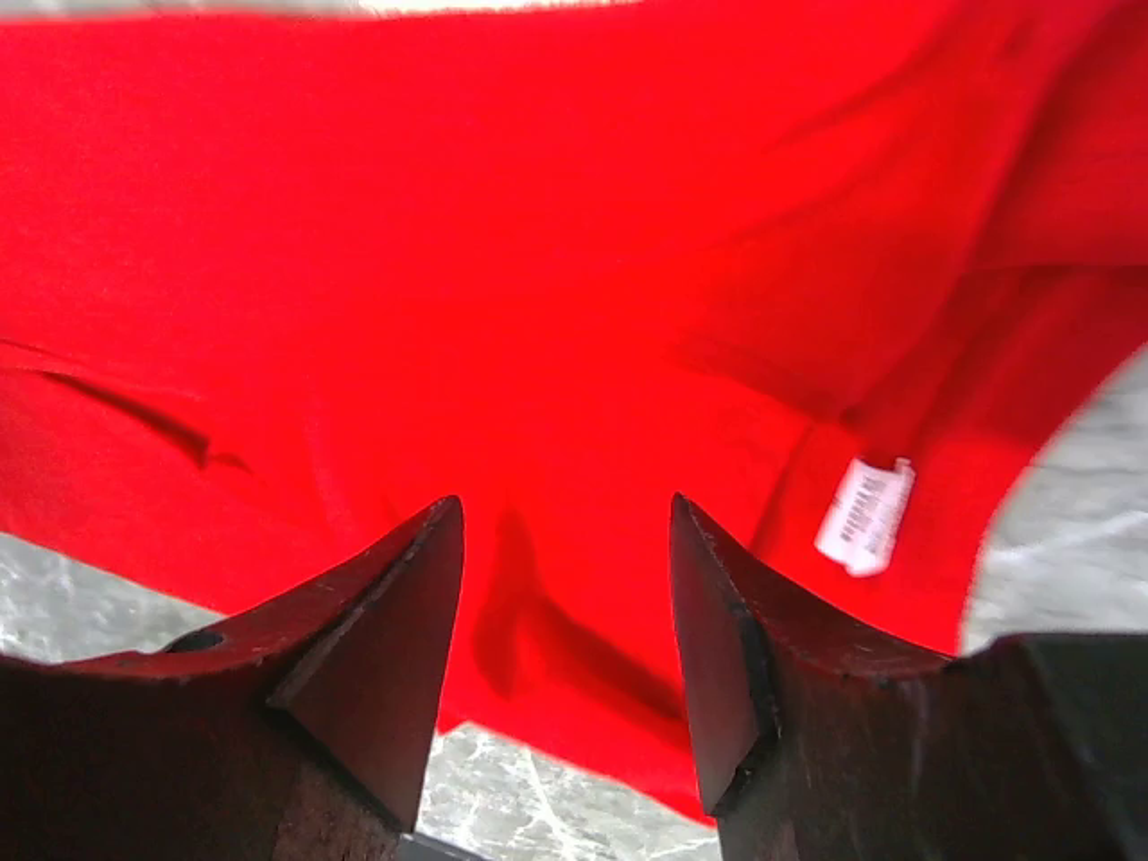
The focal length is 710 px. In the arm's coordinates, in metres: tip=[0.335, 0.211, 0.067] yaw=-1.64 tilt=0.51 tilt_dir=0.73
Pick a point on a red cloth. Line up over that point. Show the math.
Red cloth: pixel (567, 268)
Spot straight below the gripper: (636, 413)
Error right in the image ~ -0.019 m
Error up in the image ~ 0.038 m
Image right, in the arm's axes = (cos(yaw), sin(yaw)) = (cos(-1.64), sin(-1.64)) = (-0.069, -0.998)
Image up, in the arm's axes = (-sin(yaw), cos(yaw)) = (0.998, -0.069)
Move = error right * image right + error up * image up = -0.019 * (-0.069, -0.998) + 0.038 * (0.998, -0.069) = (0.039, 0.016) m
New position = tip + move = (0.335, 0.211) + (0.039, 0.016) = (0.374, 0.227) m
Distance to move = sqrt(0.039**2 + 0.016**2) = 0.042 m
Already lined up (within 0.02 m)? 0.042 >= 0.02, so no
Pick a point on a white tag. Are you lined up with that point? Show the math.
White tag: pixel (858, 530)
Spot straight below the gripper: (636, 413)
Error right in the image ~ 0.061 m
Error up in the image ~ -0.022 m
Image right, in the arm's axes = (cos(yaw), sin(yaw)) = (cos(-1.64), sin(-1.64)) = (-0.069, -0.998)
Image up, in the arm's axes = (-sin(yaw), cos(yaw)) = (0.998, -0.069)
Move = error right * image right + error up * image up = 0.061 * (-0.069, -0.998) + (-0.022) * (0.998, -0.069) = (-0.026, -0.059) m
New position = tip + move = (0.335, 0.211) + (-0.026, -0.059) = (0.309, 0.152) m
Distance to move = sqrt((-0.026)**2 + (-0.059)**2) = 0.064 m
Lined up (within 0.02 m)? 0.064 >= 0.02, so no
